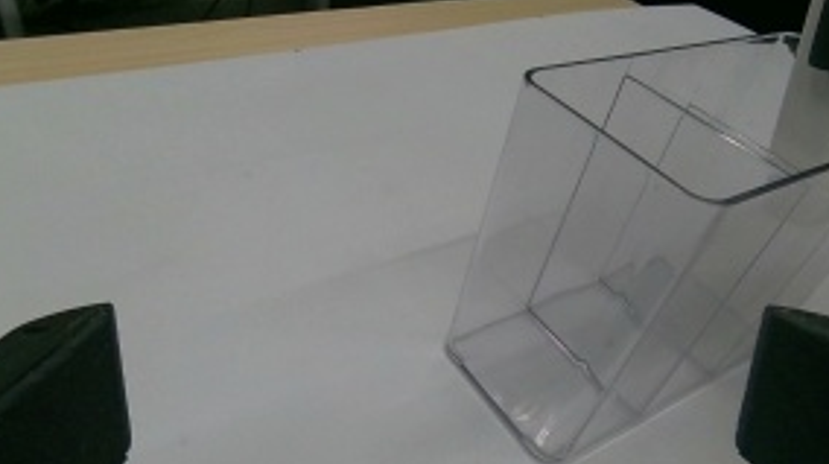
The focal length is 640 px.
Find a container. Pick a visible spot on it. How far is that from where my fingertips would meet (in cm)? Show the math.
Where the fingertips would meet: pixel (447, 332), depth ≈ 11.2 cm
Container: pixel (661, 229), depth ≈ 13.9 cm
Ahead = object depth - fingertip depth = 13.9 - 11.2 = 2.7 cm
Right of the fingertips ≈ 4.9 cm
Down from the fingertips ≈ -2.2 cm
Straight-line distance = √(ahead² + right² + down²) = √(2.7² + 4.9² + (-2.2)²) = 6.0 cm
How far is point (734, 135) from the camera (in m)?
0.19
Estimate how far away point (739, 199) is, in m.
0.13
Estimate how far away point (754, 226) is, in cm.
14.4
